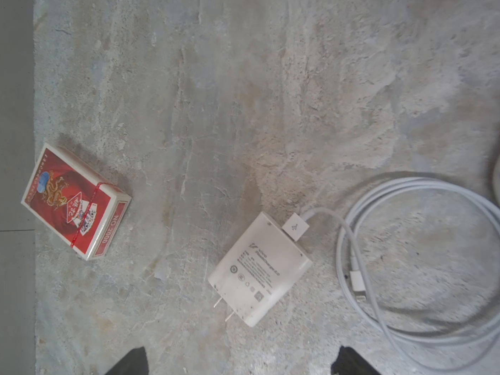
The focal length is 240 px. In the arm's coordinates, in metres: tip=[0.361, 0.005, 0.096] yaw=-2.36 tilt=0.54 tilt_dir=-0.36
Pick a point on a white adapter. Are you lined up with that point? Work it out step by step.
White adapter: pixel (261, 269)
Spot straight below the gripper: (266, 305)
Offset right in the image ~ -0.004 m
Offset up in the image ~ 0.022 m
Image right, in the arm's axes = (cos(yaw), sin(yaw)) = (cos(-2.36), sin(-2.36)) = (-0.710, -0.704)
Image up, in the arm's axes = (-sin(yaw), cos(yaw)) = (0.704, -0.710)
Move = offset right * image right + offset up * image up = -0.004 * (-0.710, -0.704) + 0.022 * (0.704, -0.710) = (0.018, -0.013) m
Target = tip + move = (0.361, 0.005) + (0.018, -0.013) = (0.379, -0.008) m
Length of the move = sqrt(0.018**2 + (-0.013)**2) = 0.022 m
Lined up (within 0.02 m)? 0.022 >= 0.02, so no
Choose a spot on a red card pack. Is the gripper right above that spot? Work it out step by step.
Red card pack: pixel (76, 201)
Spot straight below the gripper: (266, 305)
Offset right in the image ~ -0.159 m
Offset up in the image ~ 0.067 m
Image right, in the arm's axes = (cos(yaw), sin(yaw)) = (cos(-2.36), sin(-2.36)) = (-0.710, -0.704)
Image up, in the arm's axes = (-sin(yaw), cos(yaw)) = (0.704, -0.710)
Move = offset right * image right + offset up * image up = -0.159 * (-0.710, -0.704) + 0.067 * (0.704, -0.710) = (0.160, 0.064) m
Target = tip + move = (0.361, 0.005) + (0.160, 0.064) = (0.521, 0.069) m
Length of the move = sqrt(0.160**2 + 0.064**2) = 0.172 m
Lined up (within 0.02 m)? 0.172 >= 0.02, so no
